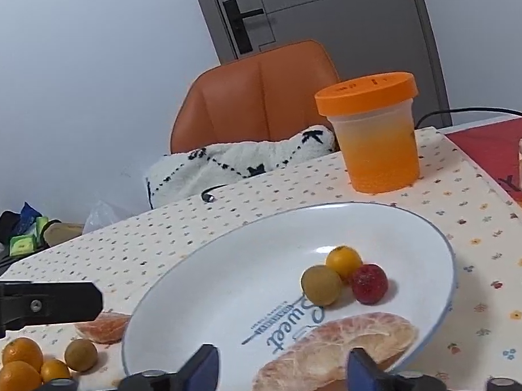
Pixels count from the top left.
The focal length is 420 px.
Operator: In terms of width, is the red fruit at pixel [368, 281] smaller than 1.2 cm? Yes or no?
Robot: no
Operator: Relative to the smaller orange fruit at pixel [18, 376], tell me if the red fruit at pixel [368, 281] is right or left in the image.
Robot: right
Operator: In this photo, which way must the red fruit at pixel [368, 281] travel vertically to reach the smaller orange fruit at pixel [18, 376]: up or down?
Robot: down
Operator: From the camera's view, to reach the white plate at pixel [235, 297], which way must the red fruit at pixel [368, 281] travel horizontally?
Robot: left
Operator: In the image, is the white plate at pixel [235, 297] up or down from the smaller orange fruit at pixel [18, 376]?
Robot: up
